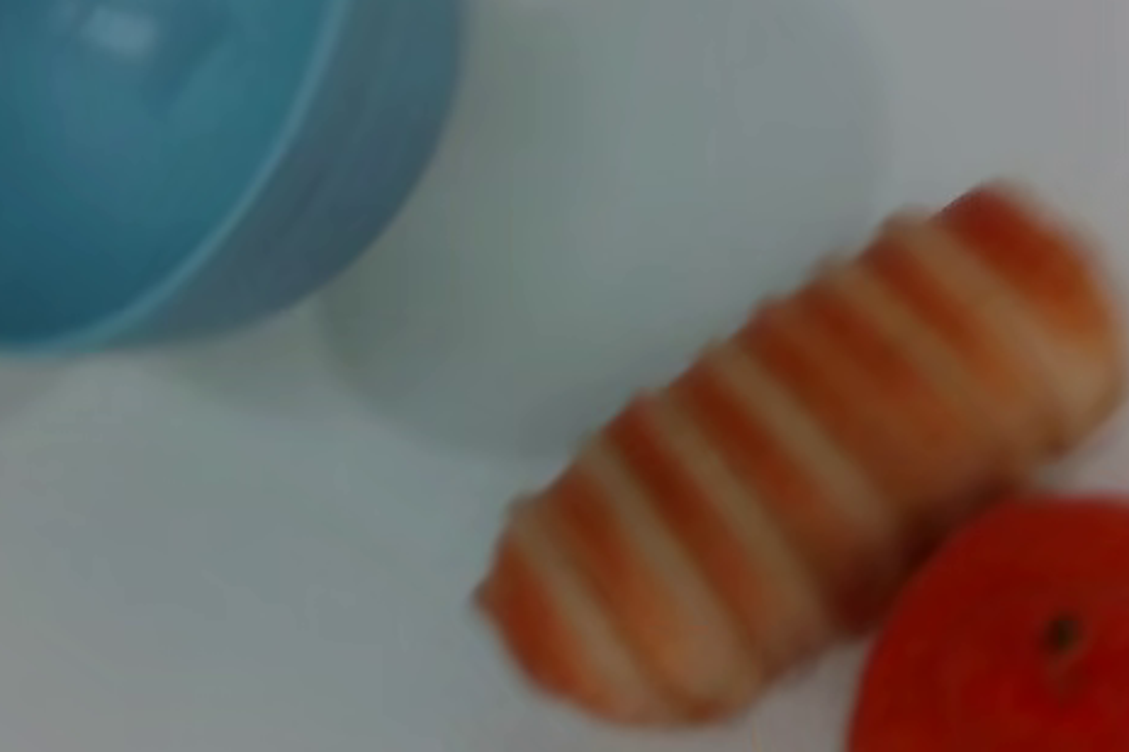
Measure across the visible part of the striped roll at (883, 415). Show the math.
True span ≈ 14.3 cm
Edges: (529, 676), (1093, 261)
Apparent span = √((1093 - 529)² + (676 - 261)²) = 700 px
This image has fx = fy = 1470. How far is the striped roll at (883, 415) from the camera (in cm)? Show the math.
Depth = focal length · true span / apparent span = 1470 · 14.3 / 700 = 30.0 cm
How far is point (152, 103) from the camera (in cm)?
39.6
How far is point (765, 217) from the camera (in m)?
0.38
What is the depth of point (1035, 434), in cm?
29.6
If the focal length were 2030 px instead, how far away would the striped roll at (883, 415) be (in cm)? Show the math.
Depth = focal length · true span / apparent span = 2030 · 14.3 / 700 = 41.5 cm
